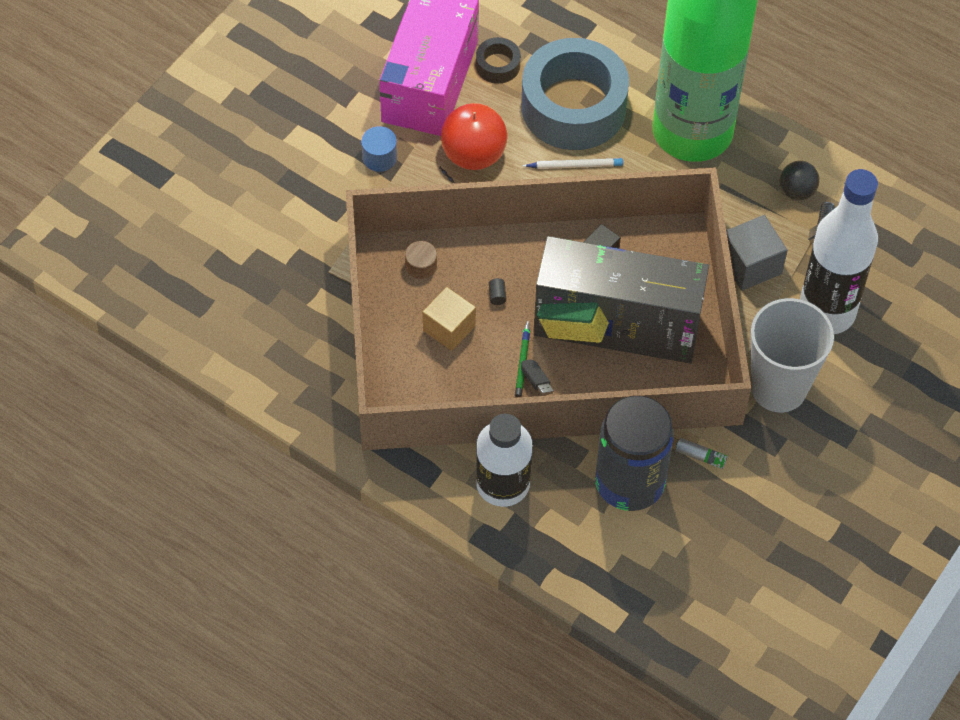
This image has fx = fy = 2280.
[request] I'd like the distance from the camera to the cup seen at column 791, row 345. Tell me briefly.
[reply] It's about 228 centimetres away.
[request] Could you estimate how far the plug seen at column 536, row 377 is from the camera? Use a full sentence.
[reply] The camera is 227 centimetres from the plug seen at column 536, row 377.
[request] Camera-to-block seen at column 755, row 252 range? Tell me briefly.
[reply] Roughly 232 centimetres from the viewpoint.
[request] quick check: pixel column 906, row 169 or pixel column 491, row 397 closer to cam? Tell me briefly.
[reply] Should be pixel column 491, row 397.
